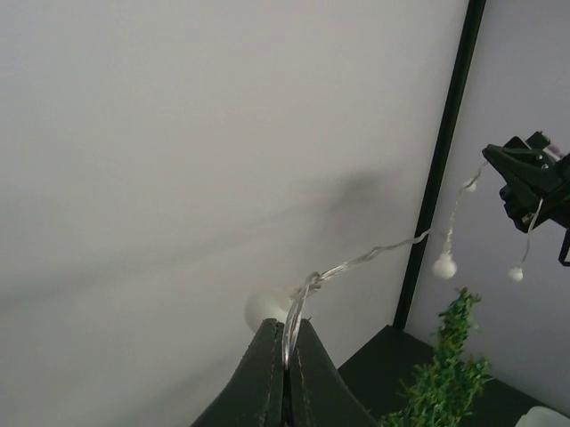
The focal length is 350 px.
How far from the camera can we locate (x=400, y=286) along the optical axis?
100.9 cm

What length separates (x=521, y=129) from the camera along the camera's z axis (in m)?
0.786

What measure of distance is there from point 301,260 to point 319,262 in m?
0.058

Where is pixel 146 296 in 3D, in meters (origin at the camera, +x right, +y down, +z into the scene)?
(-0.146, 0.085, 0.364)

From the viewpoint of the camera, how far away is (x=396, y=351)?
0.910m

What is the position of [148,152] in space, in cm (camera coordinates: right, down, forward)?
(-12.7, -5.8, 31.9)

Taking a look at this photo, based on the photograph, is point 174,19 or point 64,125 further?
point 174,19

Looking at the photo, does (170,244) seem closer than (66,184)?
No

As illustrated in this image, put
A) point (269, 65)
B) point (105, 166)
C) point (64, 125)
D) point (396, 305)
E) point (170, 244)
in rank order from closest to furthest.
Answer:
1. point (64, 125)
2. point (105, 166)
3. point (170, 244)
4. point (269, 65)
5. point (396, 305)

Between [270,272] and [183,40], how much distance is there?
322mm

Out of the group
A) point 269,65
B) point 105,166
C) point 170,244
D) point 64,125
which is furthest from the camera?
point 269,65

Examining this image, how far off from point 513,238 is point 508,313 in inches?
7.64

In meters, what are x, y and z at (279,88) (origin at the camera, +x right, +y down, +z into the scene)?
(-0.009, -0.152, 0.417)

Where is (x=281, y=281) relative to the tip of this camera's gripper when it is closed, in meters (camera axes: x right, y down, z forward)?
(-0.008, 0.069, 0.448)

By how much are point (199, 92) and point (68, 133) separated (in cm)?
12.5

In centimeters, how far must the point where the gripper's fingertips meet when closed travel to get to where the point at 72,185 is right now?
26.0

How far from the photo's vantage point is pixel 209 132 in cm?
36.2

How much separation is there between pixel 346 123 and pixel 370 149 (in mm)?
105

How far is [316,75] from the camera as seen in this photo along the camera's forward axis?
46.0 centimetres

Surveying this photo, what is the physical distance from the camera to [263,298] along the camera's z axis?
51.2 cm

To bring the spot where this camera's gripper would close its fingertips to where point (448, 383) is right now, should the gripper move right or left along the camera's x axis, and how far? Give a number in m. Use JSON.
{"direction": "right", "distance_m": 0.105}

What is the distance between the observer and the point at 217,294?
445 millimetres

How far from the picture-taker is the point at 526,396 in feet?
2.664

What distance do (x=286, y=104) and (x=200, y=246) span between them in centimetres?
20.2

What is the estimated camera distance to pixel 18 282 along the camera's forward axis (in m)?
0.271

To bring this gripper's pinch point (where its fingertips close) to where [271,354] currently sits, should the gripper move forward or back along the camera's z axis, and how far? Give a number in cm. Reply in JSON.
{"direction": "back", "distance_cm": 2.5}

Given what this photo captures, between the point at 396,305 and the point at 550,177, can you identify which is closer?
the point at 550,177
